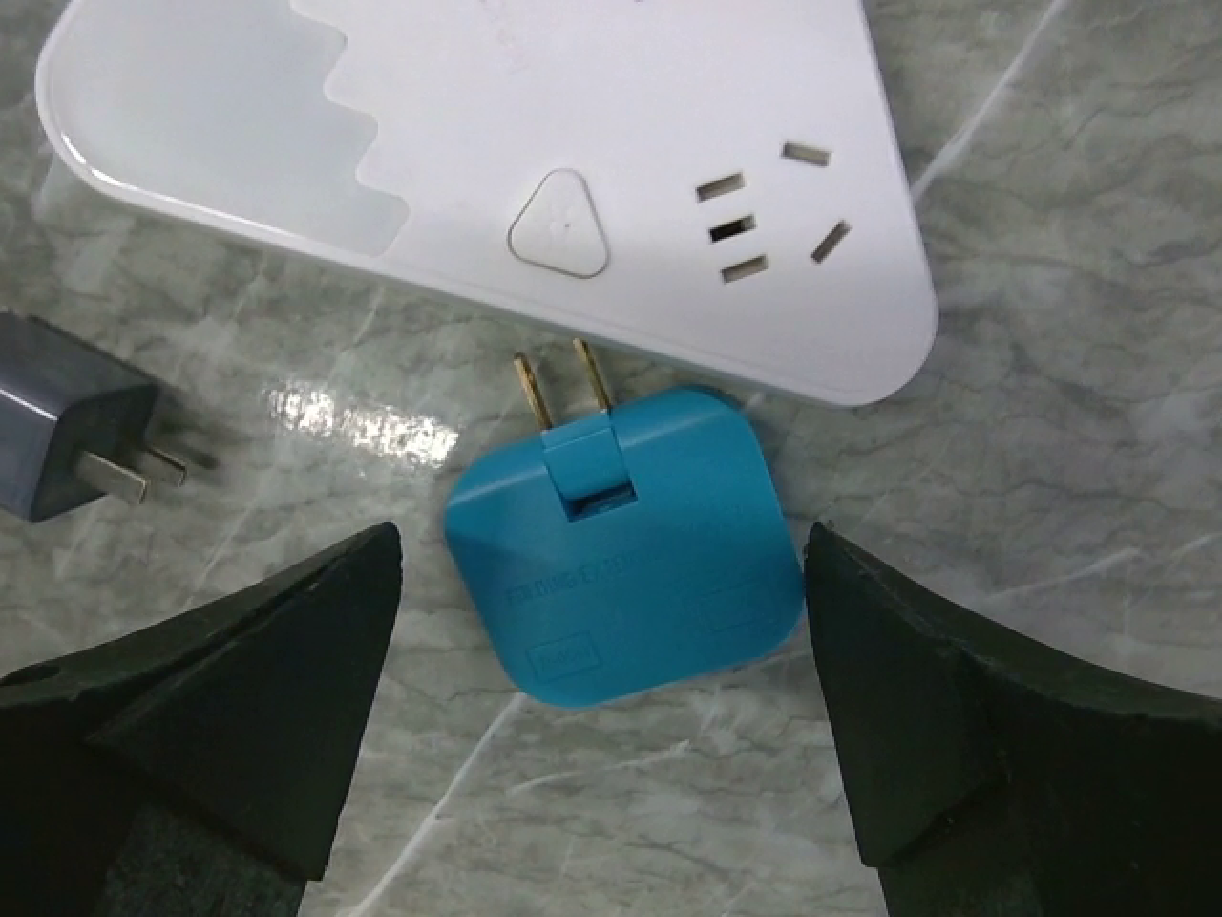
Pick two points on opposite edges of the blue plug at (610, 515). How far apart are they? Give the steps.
Real size ≈ 6.2 cm
Edges: (459, 566), (767, 464)
Apparent size = √((767 - 459)² + (566 - 464)²) = 324 px
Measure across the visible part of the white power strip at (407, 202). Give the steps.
Real size ≈ 11.2 cm
Edges: (134, 202), (909, 202)
Apparent size = 909 - 134 = 775 px
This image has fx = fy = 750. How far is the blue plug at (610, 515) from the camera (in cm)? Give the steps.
Distance = focal length × real size / apparent size = 750 × 6.2 / 324 = 14.4 cm
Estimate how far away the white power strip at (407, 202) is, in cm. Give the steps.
Distance = focal length × real size / apparent size = 750 × 11.2 / 775 = 10.8 cm
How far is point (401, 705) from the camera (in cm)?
17.9
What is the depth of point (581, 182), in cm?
10.9
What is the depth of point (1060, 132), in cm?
13.8
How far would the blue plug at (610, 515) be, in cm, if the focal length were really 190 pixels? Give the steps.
Distance = focal length × real size / apparent size = 190 × 6.2 / 324 = 3.6 cm
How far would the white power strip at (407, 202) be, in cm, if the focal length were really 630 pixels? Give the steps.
Distance = focal length × real size / apparent size = 630 × 11.2 / 775 = 9.1 cm
